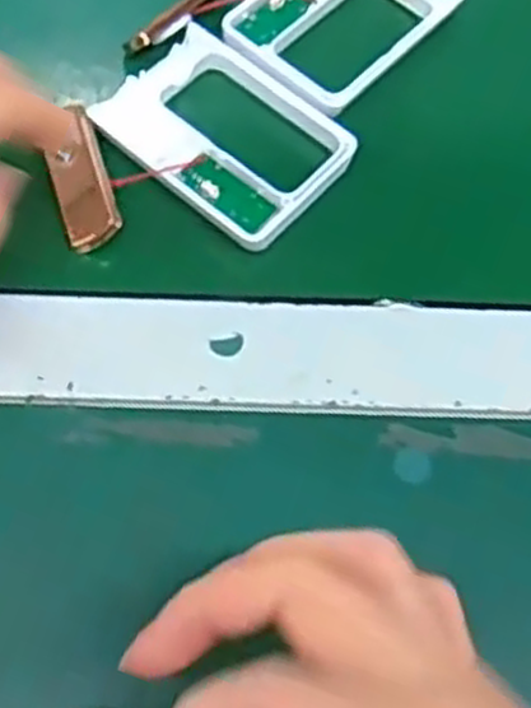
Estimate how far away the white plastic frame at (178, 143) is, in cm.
39.2
